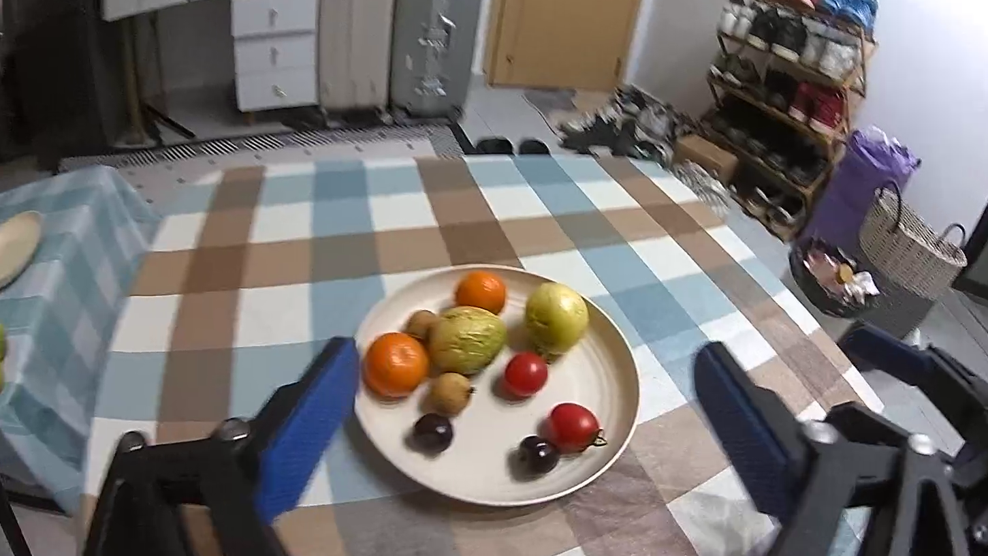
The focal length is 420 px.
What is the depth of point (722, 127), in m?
1.645
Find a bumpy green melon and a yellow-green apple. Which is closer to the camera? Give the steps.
Bumpy green melon: at (468, 339), depth: about 25.8 cm
Yellow-green apple: at (556, 317), depth: about 28.7 cm
Compare the depths: 25.8 < 28.7
Answer: bumpy green melon
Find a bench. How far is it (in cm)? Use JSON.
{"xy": [265, 273], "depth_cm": 32.0}
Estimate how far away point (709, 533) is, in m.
0.197
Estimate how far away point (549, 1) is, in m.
2.124
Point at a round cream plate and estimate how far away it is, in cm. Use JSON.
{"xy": [592, 396], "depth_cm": 28.2}
